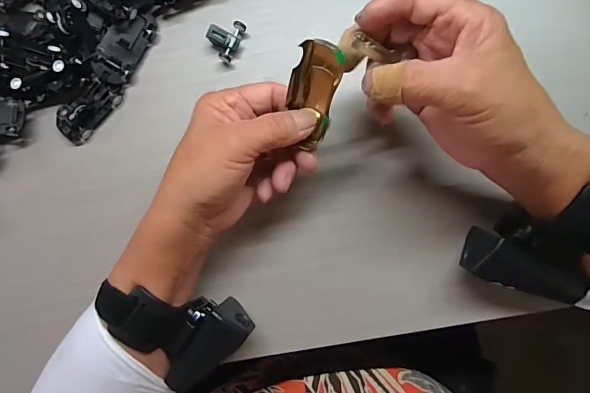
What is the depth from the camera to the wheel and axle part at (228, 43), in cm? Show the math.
Opposite edges: (237, 20), (227, 66)
Physical size parallel to the image plane ≈ 3.7 cm
Apparent size = √((237 − 227)² + (66 − 20)²) = 47 px
Focal length ≈ 390 px
Distance from the camera = focal length × physical size ÷ apparent size = 390 × 3.7 ÷ 47 = 30.7 cm
